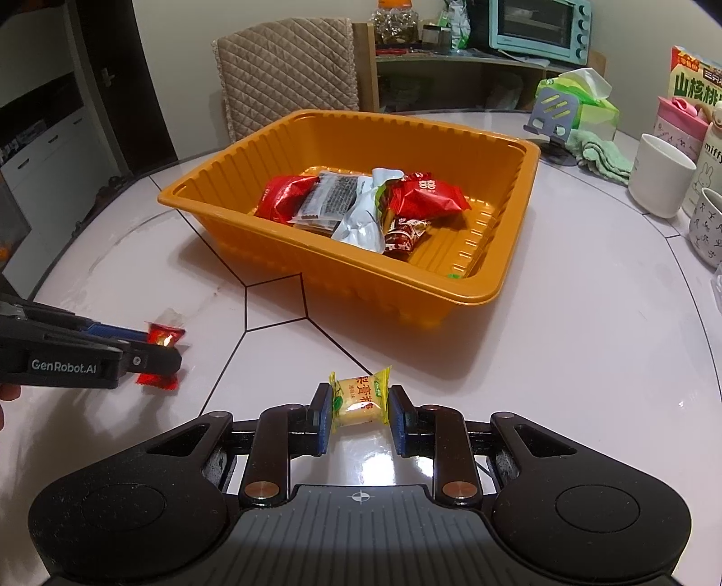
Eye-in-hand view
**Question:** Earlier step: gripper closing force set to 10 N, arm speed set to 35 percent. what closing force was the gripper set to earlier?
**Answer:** 10 N

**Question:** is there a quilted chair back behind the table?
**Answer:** Yes, there is.

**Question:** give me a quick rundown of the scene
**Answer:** A black gripper is at a pale table with dark lines, with a small yellow wrapped item between its fingers. An orange bin holding several wrapped packets sits ahead, and another gripper with a small red packet comes in from the left. Cups, a cloth and a tissue box are towards the back right.

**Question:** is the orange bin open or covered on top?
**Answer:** It's open on top, with no lid.

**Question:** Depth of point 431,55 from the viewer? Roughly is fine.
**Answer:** 74cm

